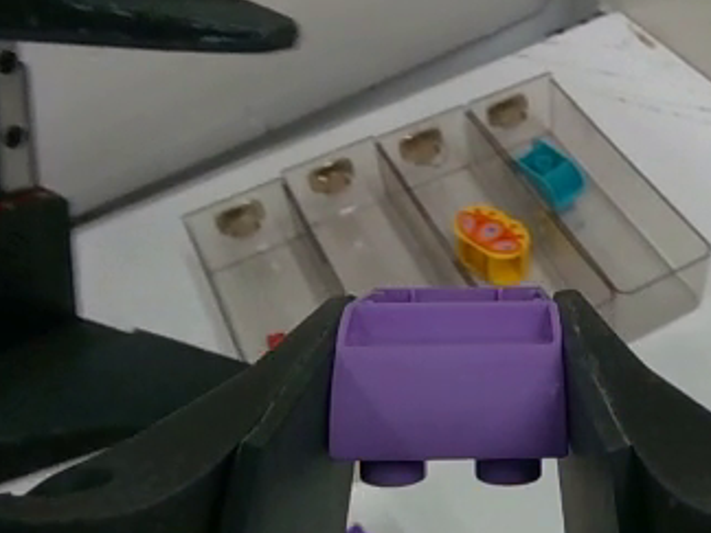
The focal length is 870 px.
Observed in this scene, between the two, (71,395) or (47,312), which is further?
(47,312)

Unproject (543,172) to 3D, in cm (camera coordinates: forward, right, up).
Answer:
(66.4, 14.7, 7.4)

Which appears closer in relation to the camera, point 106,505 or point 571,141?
point 106,505

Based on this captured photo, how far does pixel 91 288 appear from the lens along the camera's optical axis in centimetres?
72.5

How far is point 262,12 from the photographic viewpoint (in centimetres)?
18.9

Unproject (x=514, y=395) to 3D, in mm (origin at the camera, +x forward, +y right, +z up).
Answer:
(119, 22, -18)

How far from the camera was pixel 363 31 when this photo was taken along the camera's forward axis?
2.867 feet

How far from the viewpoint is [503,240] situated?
2.088 ft

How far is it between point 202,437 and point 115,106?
30.01 inches

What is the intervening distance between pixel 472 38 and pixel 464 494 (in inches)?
22.27

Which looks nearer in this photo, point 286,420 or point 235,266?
point 286,420

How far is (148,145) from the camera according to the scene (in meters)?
0.85

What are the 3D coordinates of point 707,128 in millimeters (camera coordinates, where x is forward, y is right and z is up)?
(720, 308, 120)

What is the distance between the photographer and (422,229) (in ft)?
2.21

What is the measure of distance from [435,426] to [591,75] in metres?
0.73

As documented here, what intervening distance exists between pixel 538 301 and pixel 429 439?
0.03m

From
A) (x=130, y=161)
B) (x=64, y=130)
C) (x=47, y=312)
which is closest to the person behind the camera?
(x=47, y=312)

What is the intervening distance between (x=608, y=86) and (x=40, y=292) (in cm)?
63.6

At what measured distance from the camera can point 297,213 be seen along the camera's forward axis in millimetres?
690

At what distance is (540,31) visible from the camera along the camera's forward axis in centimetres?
96.8

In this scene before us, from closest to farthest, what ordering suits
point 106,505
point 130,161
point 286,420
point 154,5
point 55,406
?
point 106,505, point 286,420, point 154,5, point 55,406, point 130,161

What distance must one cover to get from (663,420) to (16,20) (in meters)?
0.15

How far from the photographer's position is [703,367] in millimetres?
575
